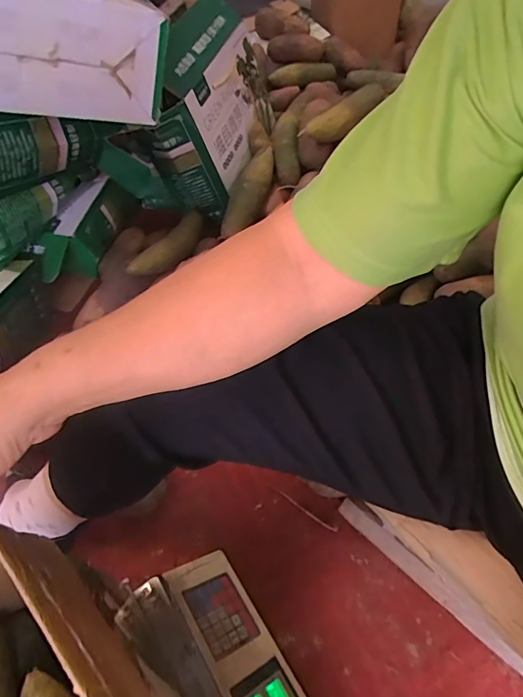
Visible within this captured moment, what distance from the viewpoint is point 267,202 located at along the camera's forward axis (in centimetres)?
83.3

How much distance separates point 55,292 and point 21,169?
10.05 inches

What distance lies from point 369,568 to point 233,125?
82.7cm

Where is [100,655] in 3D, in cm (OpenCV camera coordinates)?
(-10.0, 19.0, 28.6)

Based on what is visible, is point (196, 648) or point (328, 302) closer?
point (328, 302)

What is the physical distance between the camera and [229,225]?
832 mm

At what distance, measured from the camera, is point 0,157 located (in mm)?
616

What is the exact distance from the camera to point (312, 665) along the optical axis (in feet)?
1.762

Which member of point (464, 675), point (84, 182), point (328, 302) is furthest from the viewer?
point (84, 182)

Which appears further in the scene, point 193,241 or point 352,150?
point 193,241

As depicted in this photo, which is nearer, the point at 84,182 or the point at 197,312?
the point at 197,312

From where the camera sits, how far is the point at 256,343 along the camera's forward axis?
29.2 centimetres

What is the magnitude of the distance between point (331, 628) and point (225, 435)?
35.8cm

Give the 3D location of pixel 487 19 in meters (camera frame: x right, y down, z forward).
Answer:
(0.096, -0.140, 0.189)

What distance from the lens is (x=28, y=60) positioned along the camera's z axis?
531 mm

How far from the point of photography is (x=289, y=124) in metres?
0.877

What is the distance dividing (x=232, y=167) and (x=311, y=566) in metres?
0.723

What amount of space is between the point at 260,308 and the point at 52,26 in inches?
18.79

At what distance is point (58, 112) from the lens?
58.9 centimetres

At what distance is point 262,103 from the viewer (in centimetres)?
103.8

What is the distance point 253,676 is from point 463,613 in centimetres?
25.1

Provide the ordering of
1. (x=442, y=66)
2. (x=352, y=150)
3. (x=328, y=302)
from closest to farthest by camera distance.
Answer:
1. (x=442, y=66)
2. (x=352, y=150)
3. (x=328, y=302)

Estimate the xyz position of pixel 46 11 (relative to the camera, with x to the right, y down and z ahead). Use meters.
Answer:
(-0.247, -0.386, 0.495)
